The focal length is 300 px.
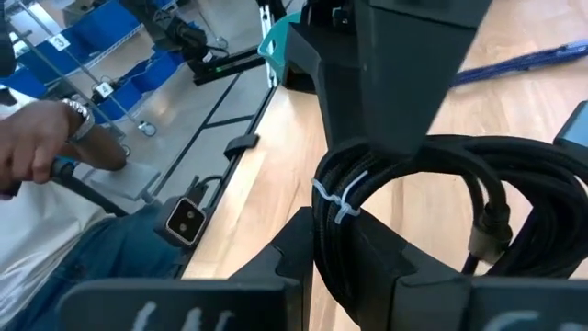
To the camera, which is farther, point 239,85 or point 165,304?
point 239,85

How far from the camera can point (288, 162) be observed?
37.2 centimetres

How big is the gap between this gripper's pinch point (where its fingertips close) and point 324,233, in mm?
23

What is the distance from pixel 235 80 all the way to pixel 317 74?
2911 mm

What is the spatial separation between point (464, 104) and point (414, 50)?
29.9 centimetres

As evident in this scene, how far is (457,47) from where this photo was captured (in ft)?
0.191

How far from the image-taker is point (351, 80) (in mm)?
103

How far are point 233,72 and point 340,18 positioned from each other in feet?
1.980

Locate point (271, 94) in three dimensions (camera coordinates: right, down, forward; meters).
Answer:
(-0.041, -0.128, 0.522)

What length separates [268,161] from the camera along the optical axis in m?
0.393

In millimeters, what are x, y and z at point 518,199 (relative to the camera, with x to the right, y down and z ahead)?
(169, 25, 222)

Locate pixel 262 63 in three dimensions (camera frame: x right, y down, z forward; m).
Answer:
(-0.070, -0.222, 0.642)

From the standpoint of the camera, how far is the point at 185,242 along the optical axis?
0.326 metres

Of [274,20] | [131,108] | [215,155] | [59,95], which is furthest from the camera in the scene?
[131,108]

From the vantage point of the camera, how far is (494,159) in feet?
0.265

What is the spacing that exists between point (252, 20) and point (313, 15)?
4.034 m

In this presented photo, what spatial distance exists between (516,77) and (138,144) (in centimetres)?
298.9

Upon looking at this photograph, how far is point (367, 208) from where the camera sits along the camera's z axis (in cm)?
27.6

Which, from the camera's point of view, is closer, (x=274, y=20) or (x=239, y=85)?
(x=274, y=20)

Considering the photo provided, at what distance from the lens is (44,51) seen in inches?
86.06

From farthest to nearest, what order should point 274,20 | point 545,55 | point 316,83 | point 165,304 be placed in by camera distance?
1. point 274,20
2. point 545,55
3. point 316,83
4. point 165,304

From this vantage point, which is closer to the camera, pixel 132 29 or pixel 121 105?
pixel 121 105

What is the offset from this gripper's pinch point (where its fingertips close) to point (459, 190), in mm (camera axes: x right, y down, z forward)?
(127, 1, 138)

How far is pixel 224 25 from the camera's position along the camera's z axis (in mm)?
3694

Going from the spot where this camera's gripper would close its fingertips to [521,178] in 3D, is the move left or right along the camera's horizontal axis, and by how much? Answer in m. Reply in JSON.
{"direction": "right", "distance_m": 0.051}

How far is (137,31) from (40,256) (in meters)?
3.014

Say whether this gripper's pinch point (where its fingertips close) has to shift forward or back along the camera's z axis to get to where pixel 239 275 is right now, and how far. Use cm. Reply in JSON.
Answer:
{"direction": "back", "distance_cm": 5.0}
